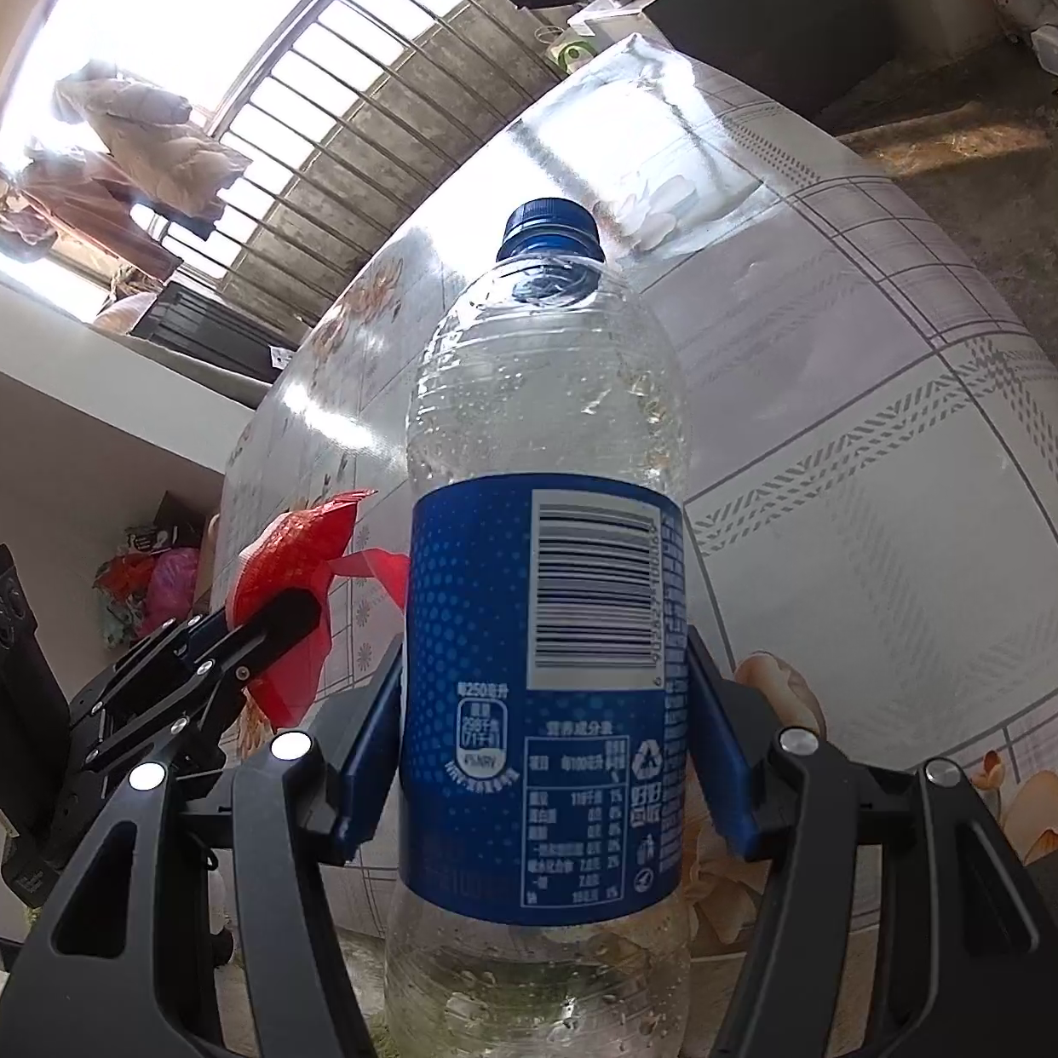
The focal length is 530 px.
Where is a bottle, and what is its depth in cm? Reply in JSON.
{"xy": [539, 917], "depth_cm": 7.0}
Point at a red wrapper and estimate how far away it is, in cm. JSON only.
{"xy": [298, 552], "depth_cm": 16.6}
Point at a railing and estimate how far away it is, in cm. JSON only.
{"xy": [383, 83], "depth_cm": 151.8}
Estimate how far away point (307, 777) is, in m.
0.07
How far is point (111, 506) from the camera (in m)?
1.14
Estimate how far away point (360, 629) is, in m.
0.27
